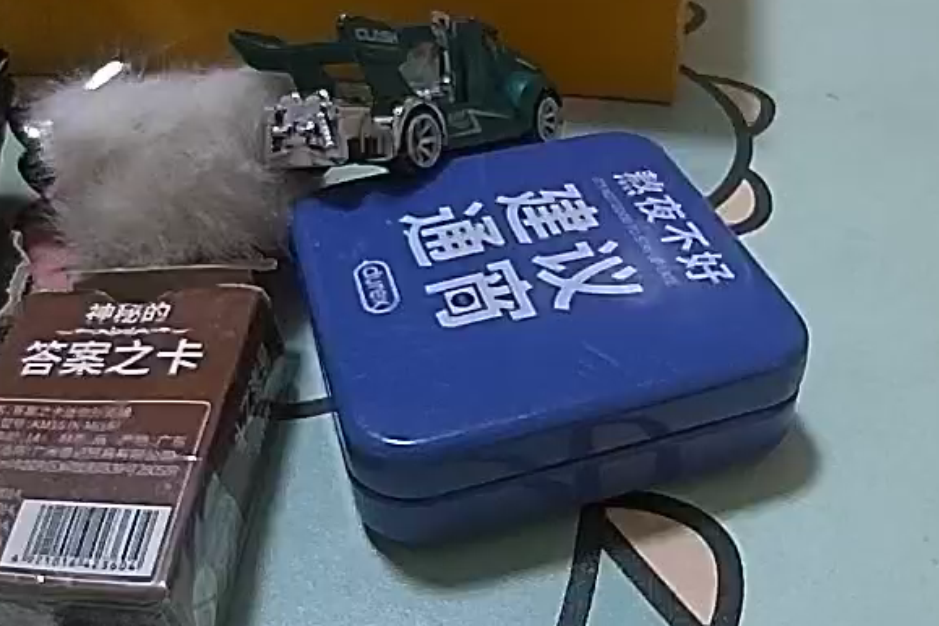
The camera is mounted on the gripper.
(1) Would the NumPy slice img[:, :img.shape[1] // 2] include the white fluff ball?
Solution: yes
(2) After the wrist spins the camera 360 degrees about its viewing axis, where does the brown card box at <101, 459> appear, left or right?
Solution: left
(3) Which way, right or left in the camera view, would the white fluff ball need to slide to close the horizontal gap with the teal toy car?
Solution: right
(4) Panning which way, left or right, would carry the brown card box at <101, 459> out of view before it ever reaches the centre?
Solution: right
